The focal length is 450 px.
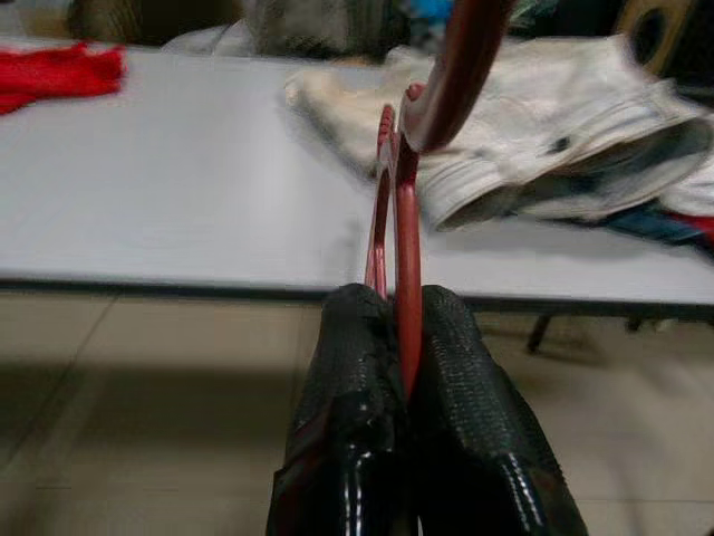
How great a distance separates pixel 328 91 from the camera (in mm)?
515

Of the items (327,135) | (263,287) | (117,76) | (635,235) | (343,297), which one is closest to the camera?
(343,297)

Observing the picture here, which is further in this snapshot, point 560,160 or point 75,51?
point 75,51

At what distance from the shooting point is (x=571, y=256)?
30.7 cm

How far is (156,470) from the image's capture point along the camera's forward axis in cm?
86.5

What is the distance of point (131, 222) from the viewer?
297mm

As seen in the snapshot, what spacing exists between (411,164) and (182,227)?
0.256m

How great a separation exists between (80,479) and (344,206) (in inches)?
33.02

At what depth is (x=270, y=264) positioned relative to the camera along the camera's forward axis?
0.897ft

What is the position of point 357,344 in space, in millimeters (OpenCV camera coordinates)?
(0, 12, 67)

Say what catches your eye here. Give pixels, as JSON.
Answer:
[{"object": "hanger", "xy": [404, 190]}]

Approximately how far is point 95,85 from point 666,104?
0.588m

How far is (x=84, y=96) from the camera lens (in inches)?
20.37

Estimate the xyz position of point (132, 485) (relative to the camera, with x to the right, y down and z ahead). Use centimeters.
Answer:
(-41.8, 41.0, 84.2)

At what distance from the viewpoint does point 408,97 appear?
0.072 metres

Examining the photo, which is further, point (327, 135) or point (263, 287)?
point (327, 135)

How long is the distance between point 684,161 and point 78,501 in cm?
101.8

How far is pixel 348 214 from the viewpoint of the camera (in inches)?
13.11
